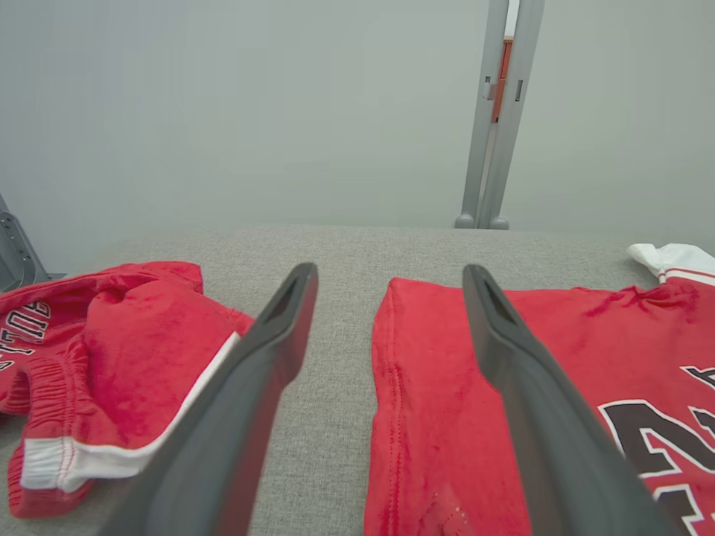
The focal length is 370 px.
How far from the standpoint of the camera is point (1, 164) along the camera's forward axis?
2.469ft

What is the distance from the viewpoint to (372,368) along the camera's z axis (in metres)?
0.251

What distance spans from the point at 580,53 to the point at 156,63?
0.714m

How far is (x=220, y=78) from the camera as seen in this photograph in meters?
0.637

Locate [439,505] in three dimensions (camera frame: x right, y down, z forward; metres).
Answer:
(0.040, 0.116, 0.177)

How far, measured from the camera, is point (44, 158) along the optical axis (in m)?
0.739

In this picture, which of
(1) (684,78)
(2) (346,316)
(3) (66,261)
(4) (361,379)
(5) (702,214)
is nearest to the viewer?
(4) (361,379)

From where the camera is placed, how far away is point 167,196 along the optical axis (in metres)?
0.772

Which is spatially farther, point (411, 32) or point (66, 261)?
point (66, 261)

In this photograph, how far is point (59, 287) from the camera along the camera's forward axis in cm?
24.2

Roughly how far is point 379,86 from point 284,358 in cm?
64.1

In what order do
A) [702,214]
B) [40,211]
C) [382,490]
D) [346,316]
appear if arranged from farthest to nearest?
1. [40,211]
2. [702,214]
3. [346,316]
4. [382,490]

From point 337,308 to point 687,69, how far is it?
71.4cm

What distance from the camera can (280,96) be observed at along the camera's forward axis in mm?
646

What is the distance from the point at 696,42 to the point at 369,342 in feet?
2.385

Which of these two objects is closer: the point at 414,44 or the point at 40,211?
the point at 414,44

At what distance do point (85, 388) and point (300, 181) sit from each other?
1.977 feet

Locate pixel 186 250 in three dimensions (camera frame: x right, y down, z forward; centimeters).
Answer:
(-18.4, -1.9, 40.3)

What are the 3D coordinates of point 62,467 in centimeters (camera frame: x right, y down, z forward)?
(-12.3, 8.3, 15.6)

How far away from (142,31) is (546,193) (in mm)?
778

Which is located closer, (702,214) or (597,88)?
(597,88)

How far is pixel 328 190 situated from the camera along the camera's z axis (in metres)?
0.740

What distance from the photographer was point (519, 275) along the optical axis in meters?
0.336
